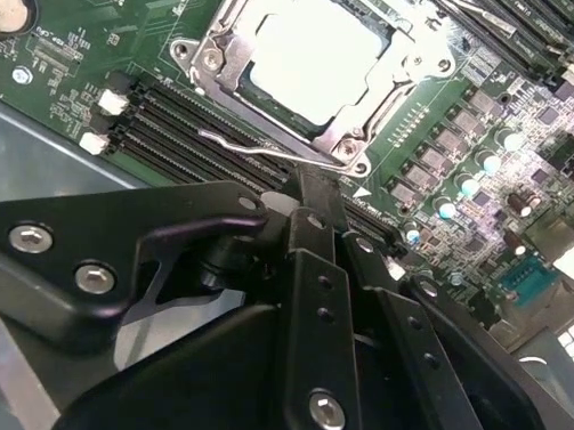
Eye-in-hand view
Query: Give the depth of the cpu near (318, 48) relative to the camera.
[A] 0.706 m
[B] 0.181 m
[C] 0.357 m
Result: B
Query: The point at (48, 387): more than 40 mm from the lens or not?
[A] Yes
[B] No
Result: A
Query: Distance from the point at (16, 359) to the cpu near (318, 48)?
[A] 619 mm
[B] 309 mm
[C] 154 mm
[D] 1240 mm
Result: C
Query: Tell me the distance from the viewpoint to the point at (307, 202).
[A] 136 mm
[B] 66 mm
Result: A
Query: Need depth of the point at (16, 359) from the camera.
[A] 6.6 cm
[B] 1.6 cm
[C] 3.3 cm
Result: A
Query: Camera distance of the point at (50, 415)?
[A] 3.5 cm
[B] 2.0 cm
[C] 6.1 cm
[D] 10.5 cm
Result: C
